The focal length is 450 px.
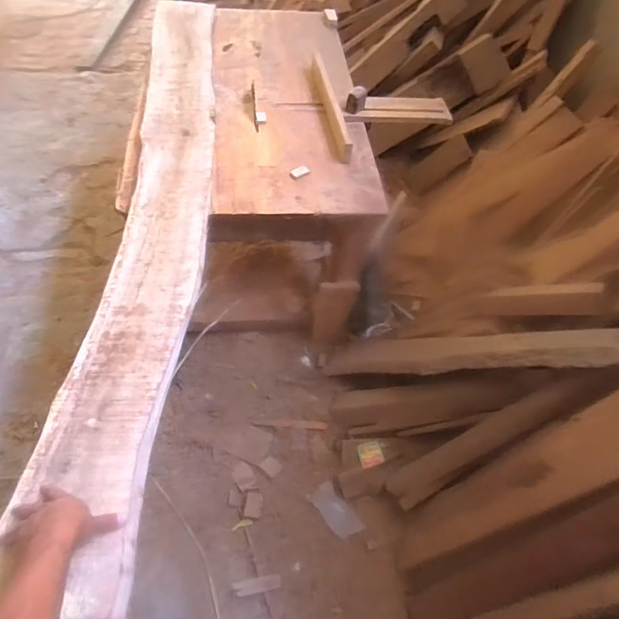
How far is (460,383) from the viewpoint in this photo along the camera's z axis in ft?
4.675

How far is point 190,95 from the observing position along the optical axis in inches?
52.86

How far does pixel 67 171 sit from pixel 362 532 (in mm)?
2079

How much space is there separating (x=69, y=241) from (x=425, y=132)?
179.0cm

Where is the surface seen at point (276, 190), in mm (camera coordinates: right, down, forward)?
(-88, -312, 1179)

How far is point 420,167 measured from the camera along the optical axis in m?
2.327

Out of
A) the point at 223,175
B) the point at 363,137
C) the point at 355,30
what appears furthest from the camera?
the point at 355,30

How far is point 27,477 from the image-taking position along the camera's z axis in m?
0.677

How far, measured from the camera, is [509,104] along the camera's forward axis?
2070mm

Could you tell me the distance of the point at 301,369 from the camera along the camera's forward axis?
5.477 ft

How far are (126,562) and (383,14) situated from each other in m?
2.522

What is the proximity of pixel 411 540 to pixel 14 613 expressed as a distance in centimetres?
114.9

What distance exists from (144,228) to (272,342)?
778 millimetres

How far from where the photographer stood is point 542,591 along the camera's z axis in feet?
3.353

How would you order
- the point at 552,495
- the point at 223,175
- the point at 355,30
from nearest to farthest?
the point at 552,495
the point at 223,175
the point at 355,30

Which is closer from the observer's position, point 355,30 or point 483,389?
point 483,389

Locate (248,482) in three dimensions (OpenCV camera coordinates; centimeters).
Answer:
(-20.0, 56.1, 145.8)

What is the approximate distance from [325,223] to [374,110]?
0.451 metres

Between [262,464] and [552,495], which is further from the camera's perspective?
[262,464]

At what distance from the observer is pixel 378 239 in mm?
1446

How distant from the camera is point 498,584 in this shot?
111.3cm

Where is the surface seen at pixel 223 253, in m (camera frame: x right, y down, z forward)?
(-0.331, -0.213, 1.716)

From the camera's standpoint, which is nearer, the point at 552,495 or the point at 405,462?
the point at 552,495
